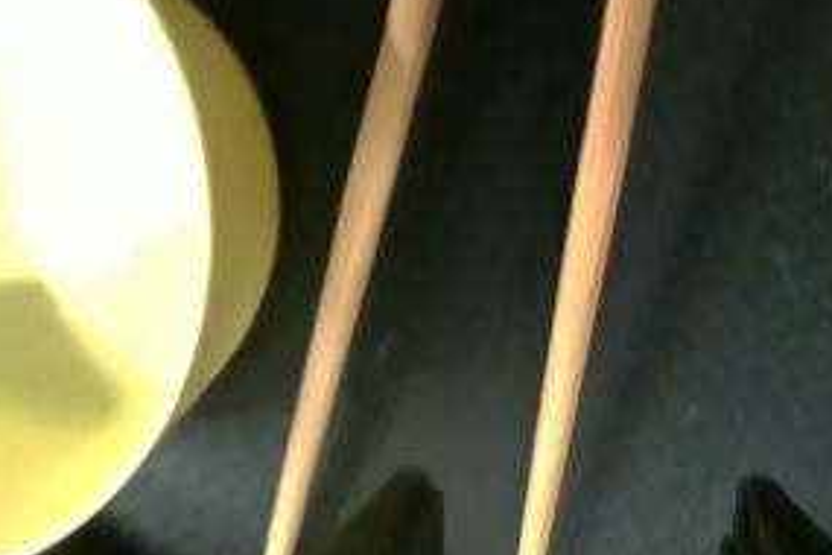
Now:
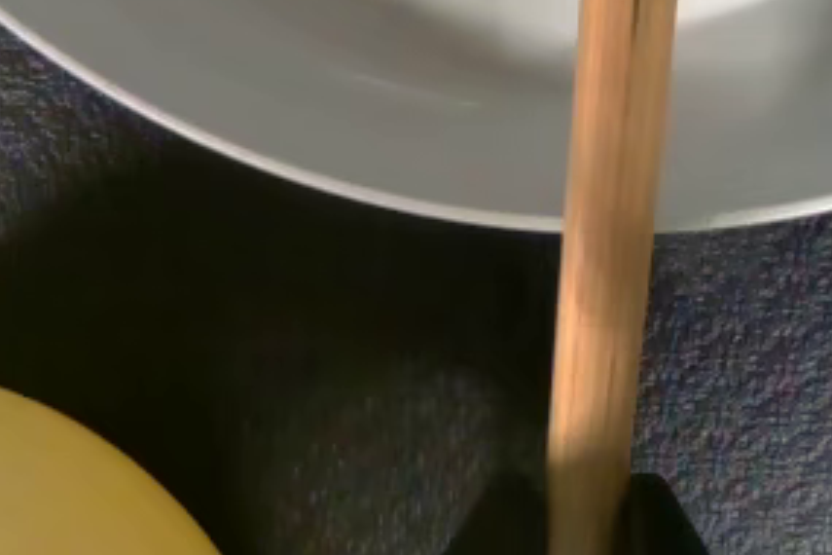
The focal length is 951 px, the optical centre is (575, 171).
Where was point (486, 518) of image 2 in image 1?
on the gripper
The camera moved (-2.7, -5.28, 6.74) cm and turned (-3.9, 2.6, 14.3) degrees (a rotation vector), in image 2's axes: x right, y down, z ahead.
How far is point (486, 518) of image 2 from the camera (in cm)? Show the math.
Match in image 1: it moves with the camera, so can't triangulate
Estimated depth ≈ 8.1 cm
